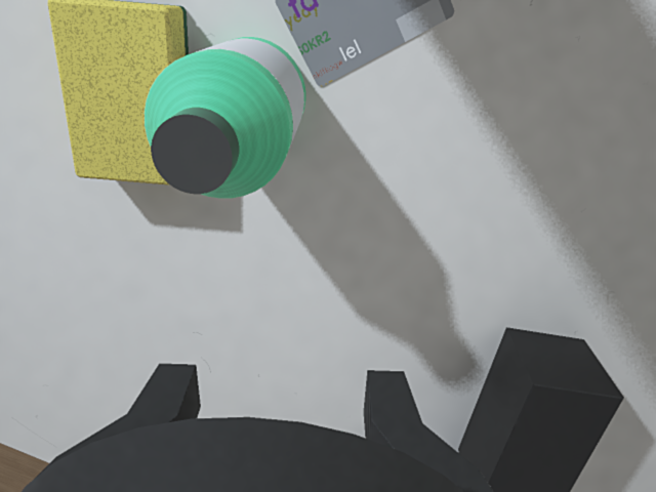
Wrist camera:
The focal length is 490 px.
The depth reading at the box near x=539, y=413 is 12.6 inches.
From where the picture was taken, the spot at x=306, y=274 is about 13.8 inches away.
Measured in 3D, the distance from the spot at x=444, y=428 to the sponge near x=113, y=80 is 13.9 inches.
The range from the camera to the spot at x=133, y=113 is 10.7 inches.
